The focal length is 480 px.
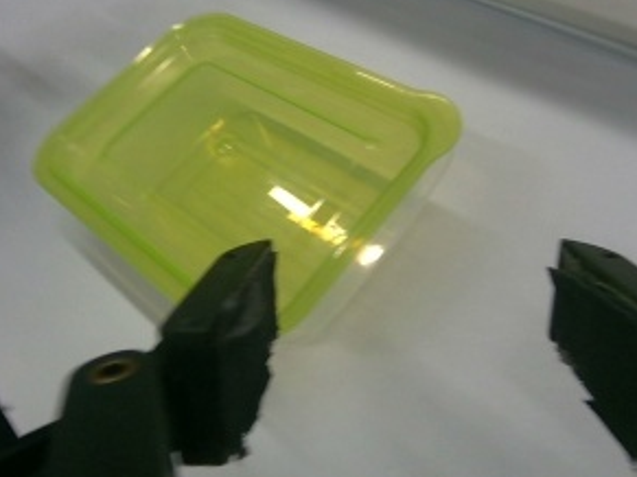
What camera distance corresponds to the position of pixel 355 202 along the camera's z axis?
207 mm

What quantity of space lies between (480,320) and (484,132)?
0.092 m

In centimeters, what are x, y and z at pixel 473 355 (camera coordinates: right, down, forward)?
(5.7, 4.3, 16.7)

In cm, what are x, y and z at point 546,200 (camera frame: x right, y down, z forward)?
(9.5, -1.6, 18.9)

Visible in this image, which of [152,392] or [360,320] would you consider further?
[360,320]

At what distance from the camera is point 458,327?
174mm

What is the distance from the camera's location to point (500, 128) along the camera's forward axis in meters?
0.213

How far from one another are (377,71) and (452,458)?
19.1 centimetres

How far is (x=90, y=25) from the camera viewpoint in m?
0.346

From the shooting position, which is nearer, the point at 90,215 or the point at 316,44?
the point at 90,215

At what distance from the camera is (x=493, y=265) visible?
0.597 ft

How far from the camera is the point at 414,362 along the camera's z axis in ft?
0.566

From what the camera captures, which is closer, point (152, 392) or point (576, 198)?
point (152, 392)

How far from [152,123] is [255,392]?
0.565 ft

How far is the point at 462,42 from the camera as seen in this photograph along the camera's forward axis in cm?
24.6

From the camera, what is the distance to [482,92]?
22.6cm

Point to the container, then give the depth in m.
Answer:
[244, 167], 0.233 m

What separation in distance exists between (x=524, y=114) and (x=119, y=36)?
26.5cm
